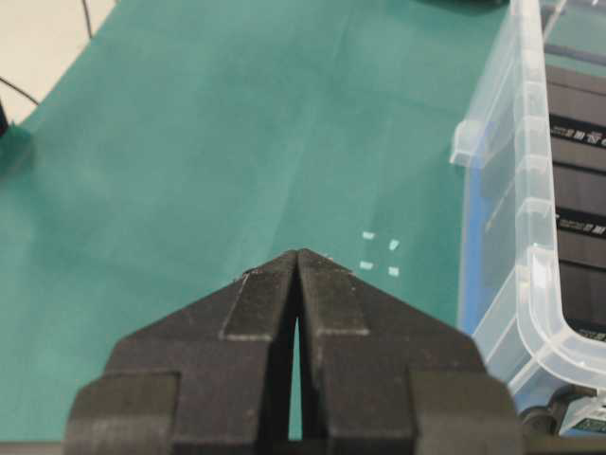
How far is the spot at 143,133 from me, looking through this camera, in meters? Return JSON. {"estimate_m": 0.503}
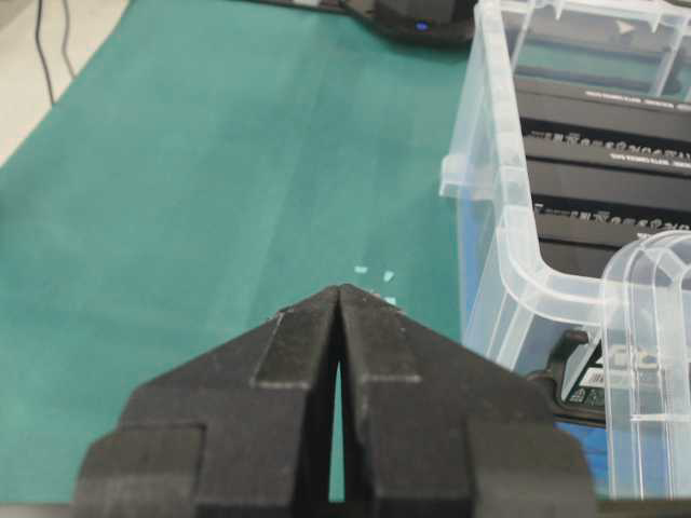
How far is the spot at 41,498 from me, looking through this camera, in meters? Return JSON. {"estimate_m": 0.358}
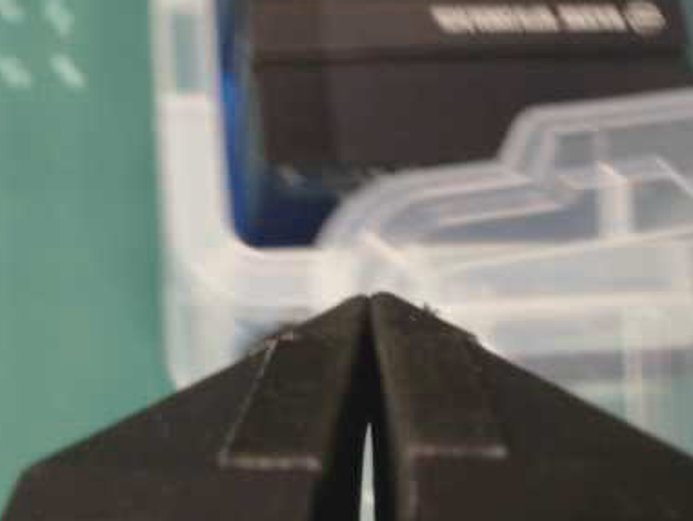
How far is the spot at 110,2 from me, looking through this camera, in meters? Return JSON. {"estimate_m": 0.476}
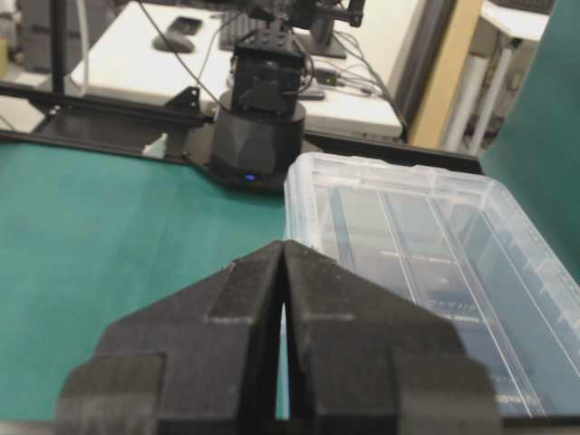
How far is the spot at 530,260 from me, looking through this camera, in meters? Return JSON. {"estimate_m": 0.419}
